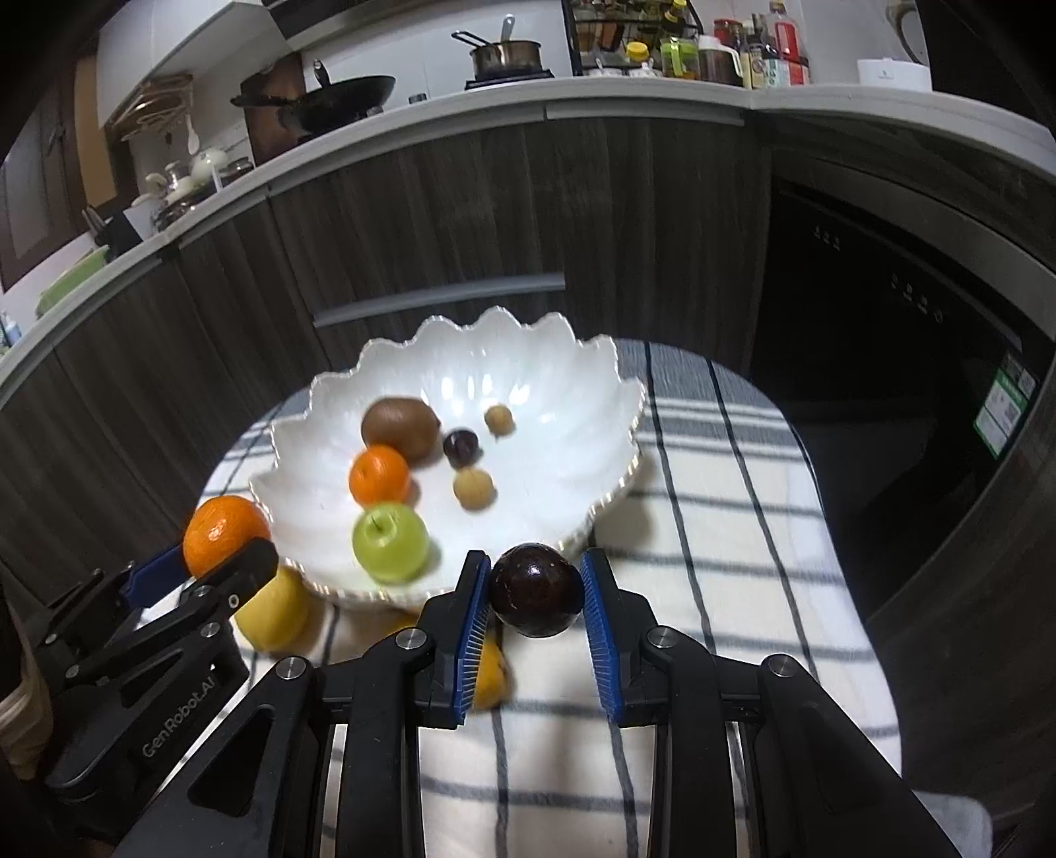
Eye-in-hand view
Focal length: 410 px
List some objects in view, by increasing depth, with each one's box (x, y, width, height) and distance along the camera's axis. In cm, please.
yellow fruit: [473, 633, 36, 77]; 17.8 cm
yellow fruit: [234, 566, 77, 86]; 19.3 cm
green apple: [352, 502, 77, 82]; 22.1 cm
small tan longan: [453, 467, 42, 44]; 27.1 cm
brown kiwi: [361, 397, 79, 66]; 29.6 cm
small tan longan: [484, 404, 31, 32]; 32.2 cm
white scalloped bowl: [250, 308, 395, 301]; 33.0 cm

